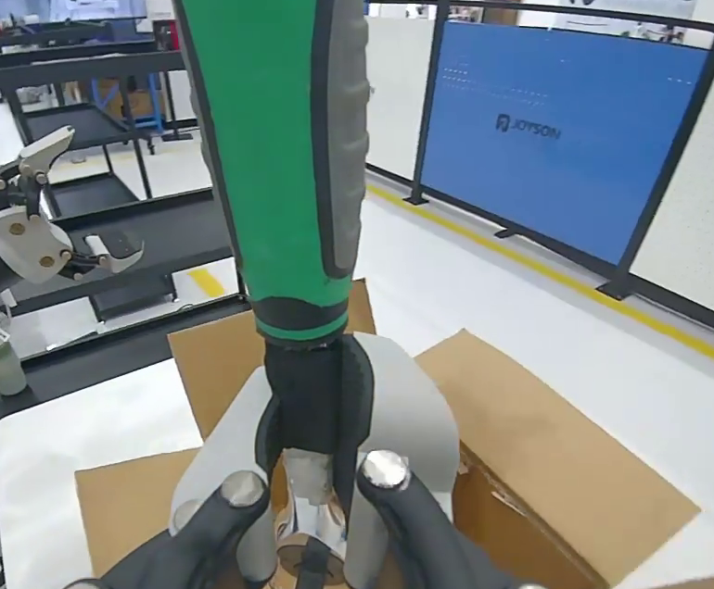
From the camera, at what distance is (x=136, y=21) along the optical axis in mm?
3531

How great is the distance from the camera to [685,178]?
6.823 feet

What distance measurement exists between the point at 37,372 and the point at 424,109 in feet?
8.87

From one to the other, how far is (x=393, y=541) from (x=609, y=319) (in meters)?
2.36

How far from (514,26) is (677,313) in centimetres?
166.1

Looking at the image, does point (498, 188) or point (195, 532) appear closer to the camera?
point (195, 532)

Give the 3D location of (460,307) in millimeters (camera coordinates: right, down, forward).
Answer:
(455, 93, 2110)

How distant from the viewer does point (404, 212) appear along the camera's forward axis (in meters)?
3.01

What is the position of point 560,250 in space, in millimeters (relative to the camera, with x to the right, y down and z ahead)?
(1103, -209, 2580)

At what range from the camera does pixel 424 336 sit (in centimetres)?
189.0

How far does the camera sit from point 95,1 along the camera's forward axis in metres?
3.40

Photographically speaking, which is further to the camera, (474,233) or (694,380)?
(474,233)

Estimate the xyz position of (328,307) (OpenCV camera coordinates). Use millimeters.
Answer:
(-7, 5, 95)

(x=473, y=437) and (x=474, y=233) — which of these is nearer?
(x=473, y=437)

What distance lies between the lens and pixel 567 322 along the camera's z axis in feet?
6.84

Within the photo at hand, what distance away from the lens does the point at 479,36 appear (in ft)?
8.62

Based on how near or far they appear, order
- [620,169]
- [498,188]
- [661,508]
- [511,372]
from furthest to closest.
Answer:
1. [498,188]
2. [620,169]
3. [511,372]
4. [661,508]

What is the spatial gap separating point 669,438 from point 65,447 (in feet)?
5.91

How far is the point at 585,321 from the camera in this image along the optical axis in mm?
2097

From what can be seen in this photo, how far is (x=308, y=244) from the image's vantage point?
3.30 inches

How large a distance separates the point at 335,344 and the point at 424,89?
318.2 cm

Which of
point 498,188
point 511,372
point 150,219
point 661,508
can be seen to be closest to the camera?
point 661,508

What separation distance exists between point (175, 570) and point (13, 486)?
2.240ft
